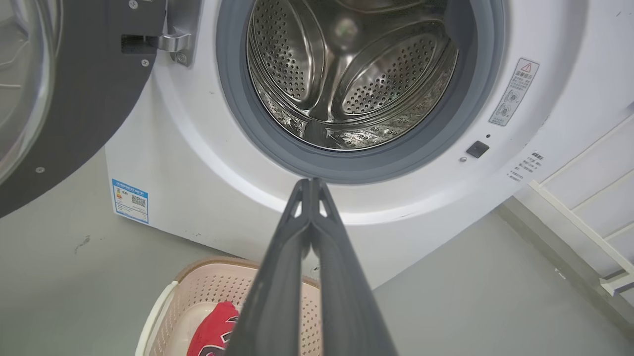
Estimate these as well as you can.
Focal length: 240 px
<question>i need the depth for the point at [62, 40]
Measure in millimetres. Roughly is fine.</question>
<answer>It's 188 millimeters away.</answer>
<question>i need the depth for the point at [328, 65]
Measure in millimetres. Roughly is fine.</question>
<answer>It's 725 millimeters away.</answer>
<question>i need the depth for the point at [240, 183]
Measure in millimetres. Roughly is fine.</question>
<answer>It's 422 millimeters away.</answer>
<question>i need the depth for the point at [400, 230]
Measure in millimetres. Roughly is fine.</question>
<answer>It's 439 millimeters away.</answer>
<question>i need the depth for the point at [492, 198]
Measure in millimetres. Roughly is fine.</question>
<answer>It's 373 millimeters away.</answer>
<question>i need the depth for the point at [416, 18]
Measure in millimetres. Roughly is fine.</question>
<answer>It's 616 millimeters away.</answer>
